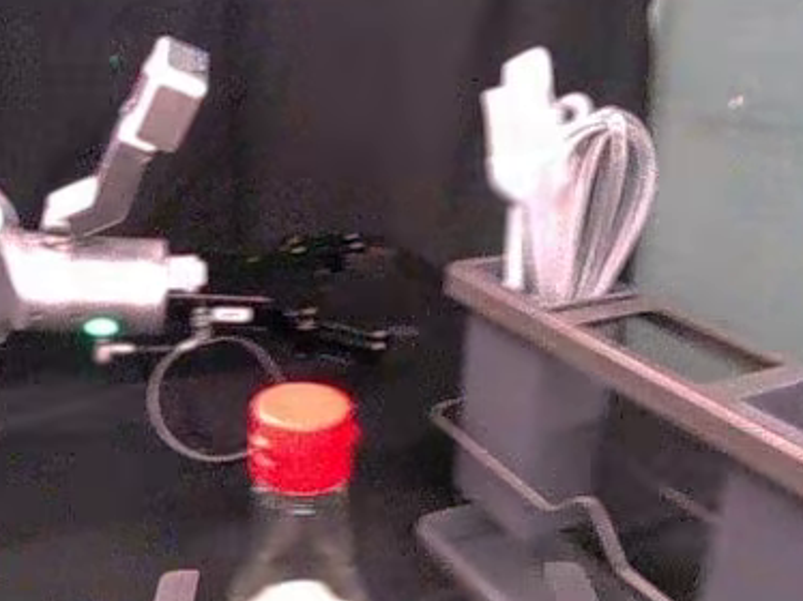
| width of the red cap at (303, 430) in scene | 3.1 centimetres |
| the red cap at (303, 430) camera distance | 23.7 centimetres |
